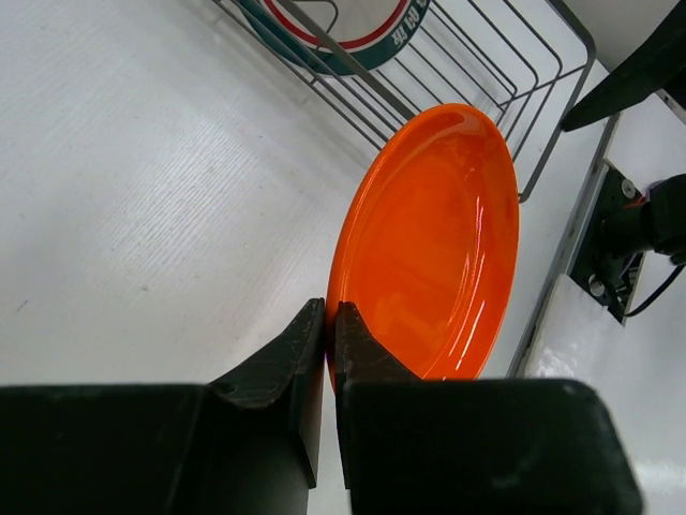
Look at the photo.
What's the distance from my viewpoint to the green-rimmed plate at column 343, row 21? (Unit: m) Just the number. 0.361
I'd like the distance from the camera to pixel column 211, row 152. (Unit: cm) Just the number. 37.4
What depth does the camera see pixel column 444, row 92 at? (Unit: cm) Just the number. 49.4
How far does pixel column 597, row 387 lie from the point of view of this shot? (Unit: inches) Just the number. 20.6
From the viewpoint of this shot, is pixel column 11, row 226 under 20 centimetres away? Nope
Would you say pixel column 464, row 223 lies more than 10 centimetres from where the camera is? Yep
